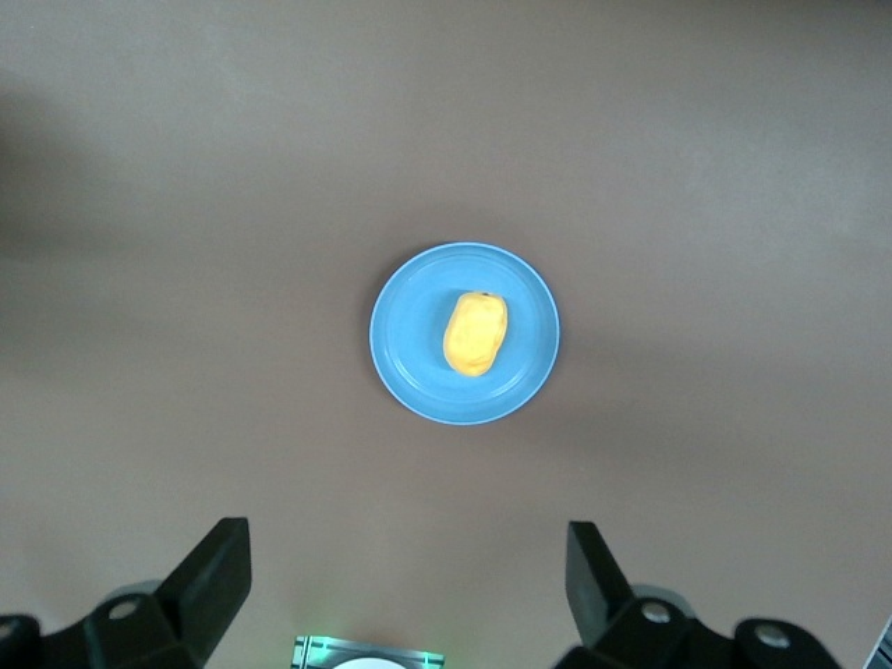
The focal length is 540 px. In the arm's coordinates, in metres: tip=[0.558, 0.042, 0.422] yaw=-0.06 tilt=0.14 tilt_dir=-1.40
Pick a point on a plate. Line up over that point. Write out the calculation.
Plate: pixel (416, 303)
Where the gripper would land: (422, 296)
Gap right in the image ~ -0.008 m
Gap up in the image ~ -0.007 m
Image right, in the arm's axes = (cos(yaw), sin(yaw)) = (cos(-0.06), sin(-0.06)) = (0.998, -0.060)
Image up, in the arm's axes = (-sin(yaw), cos(yaw)) = (0.060, 0.998)
Move = gap right * image right + gap up * image up = -0.008 * (0.998, -0.060) + (-0.007) * (0.060, 0.998) = (-0.008, -0.007) m
Target = tip + move = (0.558, 0.042) + (-0.008, -0.007) = (0.550, 0.035) m
Distance to move = sqrt((-0.008)**2 + (-0.007)**2) = 0.011 m
Lined up before moving (within 0.02 m)? 0.011 < 0.02, so yes
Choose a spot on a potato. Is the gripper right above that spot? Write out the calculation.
Potato: pixel (478, 324)
Where the gripper would land: (422, 296)
Gap right in the image ~ 0.055 m
Gap up in the image ~ -0.022 m
Image right, in the arm's axes = (cos(yaw), sin(yaw)) = (cos(-0.06), sin(-0.06)) = (0.998, -0.060)
Image up, in the arm's axes = (-sin(yaw), cos(yaw)) = (0.060, 0.998)
Move = gap right * image right + gap up * image up = 0.055 * (0.998, -0.060) + (-0.022) * (0.060, 0.998) = (0.054, -0.025) m
Target = tip + move = (0.558, 0.042) + (0.054, -0.025) = (0.612, 0.017) m
Distance to move = sqrt(0.054**2 + (-0.025)**2) = 0.060 m
Lined up (within 0.02 m)? 0.060 >= 0.02, so no
